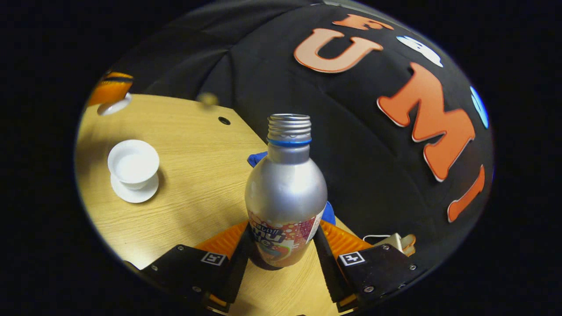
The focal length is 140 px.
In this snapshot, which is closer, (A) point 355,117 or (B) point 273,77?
(A) point 355,117

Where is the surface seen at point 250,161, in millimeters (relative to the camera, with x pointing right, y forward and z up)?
(-74, 318, 0)

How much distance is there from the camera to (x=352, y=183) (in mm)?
339

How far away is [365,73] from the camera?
0.24 meters

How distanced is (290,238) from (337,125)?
32.8 centimetres

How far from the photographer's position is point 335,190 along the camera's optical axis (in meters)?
0.37

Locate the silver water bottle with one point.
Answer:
(285, 193)

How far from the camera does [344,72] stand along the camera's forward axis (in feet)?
0.90

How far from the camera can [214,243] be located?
82 mm

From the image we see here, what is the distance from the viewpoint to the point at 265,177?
0.275 ft

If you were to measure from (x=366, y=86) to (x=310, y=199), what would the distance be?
353 millimetres

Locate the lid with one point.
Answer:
[112,106]

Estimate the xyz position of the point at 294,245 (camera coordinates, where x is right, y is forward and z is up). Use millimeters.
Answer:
(10, 92, -75)

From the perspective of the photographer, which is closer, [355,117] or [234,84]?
[355,117]

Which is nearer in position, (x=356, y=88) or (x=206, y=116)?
(x=356, y=88)

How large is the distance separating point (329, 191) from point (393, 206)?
0.650 ft

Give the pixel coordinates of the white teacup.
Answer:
[133,161]

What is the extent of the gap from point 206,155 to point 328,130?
304 millimetres

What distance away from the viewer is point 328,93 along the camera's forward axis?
32.3cm

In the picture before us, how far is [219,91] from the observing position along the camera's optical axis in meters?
0.51
